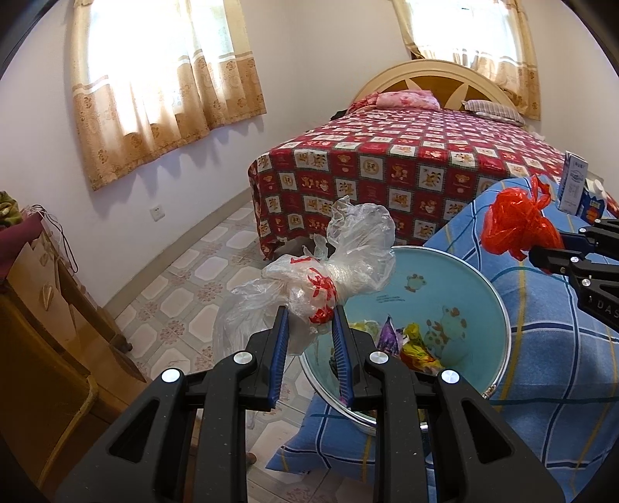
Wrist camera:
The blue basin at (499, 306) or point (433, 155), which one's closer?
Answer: Between the blue basin at (499, 306) and point (433, 155), the nearer to the camera turns out to be the blue basin at (499, 306).
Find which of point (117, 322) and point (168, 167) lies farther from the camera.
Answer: Of the two, point (117, 322) and point (168, 167), the farther is point (168, 167).
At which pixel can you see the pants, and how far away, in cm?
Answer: This photo doesn't show any pants.
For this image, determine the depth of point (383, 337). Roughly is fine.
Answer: Point (383, 337) has a depth from the camera of 31 cm.
